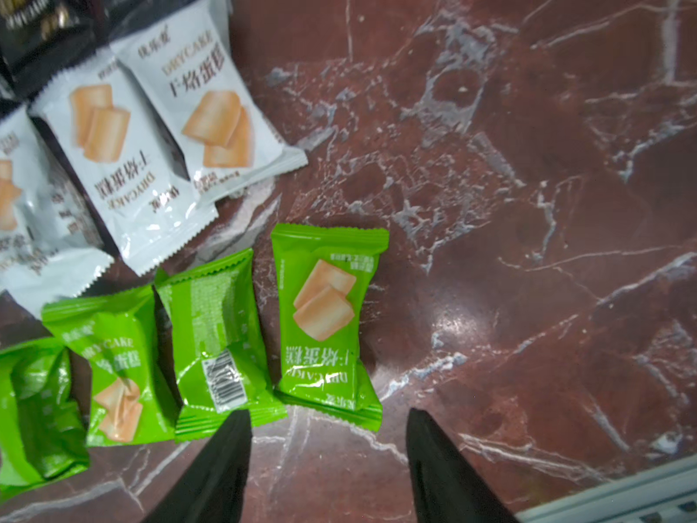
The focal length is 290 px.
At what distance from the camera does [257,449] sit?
0.16 meters

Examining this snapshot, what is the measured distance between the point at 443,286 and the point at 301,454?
0.11 m

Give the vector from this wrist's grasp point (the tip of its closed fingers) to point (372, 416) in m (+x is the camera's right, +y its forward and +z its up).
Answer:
(0.017, 0.036, -0.014)

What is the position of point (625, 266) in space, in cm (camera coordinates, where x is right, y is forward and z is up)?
(12.6, 14.4, -0.2)

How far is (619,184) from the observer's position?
14.0 cm

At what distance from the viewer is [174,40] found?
11.6 cm

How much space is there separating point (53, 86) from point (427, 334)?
205 millimetres

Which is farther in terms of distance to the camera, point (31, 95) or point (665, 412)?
point (665, 412)

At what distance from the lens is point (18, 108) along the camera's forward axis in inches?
5.06

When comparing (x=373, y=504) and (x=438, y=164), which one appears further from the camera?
(x=373, y=504)

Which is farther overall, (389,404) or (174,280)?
(389,404)

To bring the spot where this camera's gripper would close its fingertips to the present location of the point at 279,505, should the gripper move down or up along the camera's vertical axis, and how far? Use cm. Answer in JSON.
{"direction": "down", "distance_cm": 7.7}

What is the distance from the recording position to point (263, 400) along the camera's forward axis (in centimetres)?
13.3

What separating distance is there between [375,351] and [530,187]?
102 millimetres

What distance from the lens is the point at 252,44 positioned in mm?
134

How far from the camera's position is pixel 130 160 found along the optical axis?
0.13 meters

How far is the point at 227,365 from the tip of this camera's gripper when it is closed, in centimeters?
5.8

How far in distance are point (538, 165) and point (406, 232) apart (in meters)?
0.06

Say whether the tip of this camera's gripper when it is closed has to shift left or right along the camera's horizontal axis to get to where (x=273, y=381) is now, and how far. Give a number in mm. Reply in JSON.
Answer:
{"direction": "left", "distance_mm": 33}

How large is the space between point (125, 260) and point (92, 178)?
38 millimetres

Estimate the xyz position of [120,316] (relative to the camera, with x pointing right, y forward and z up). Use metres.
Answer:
(-0.107, 0.129, -0.024)

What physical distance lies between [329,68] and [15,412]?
0.21 metres

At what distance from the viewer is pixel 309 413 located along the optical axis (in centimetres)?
15.6

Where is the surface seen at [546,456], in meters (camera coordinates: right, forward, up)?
(0.098, 0.155, -0.091)

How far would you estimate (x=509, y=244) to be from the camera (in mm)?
144
